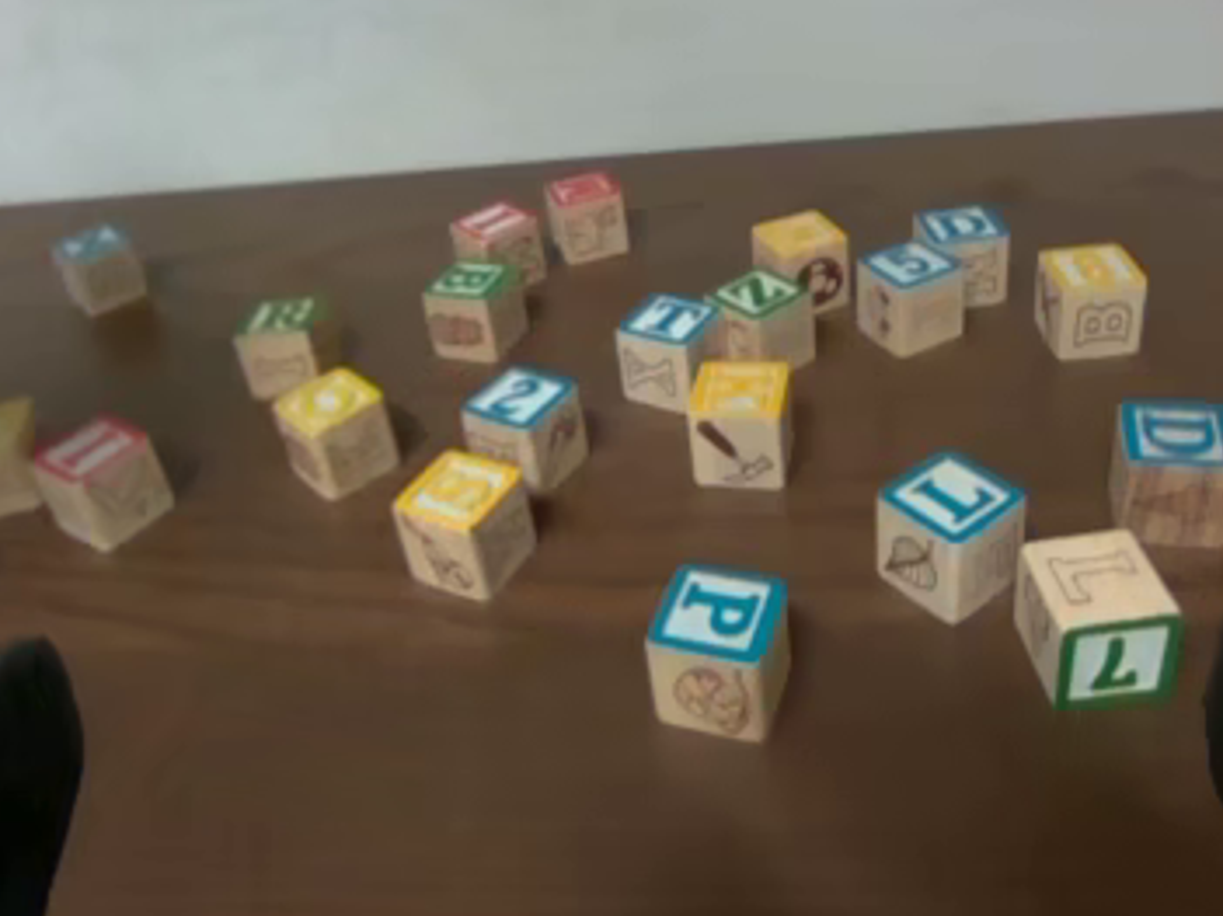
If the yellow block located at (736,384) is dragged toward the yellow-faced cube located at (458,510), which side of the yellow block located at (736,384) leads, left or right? left
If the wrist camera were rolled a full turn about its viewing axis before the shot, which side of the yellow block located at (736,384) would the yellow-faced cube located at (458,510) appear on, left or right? left
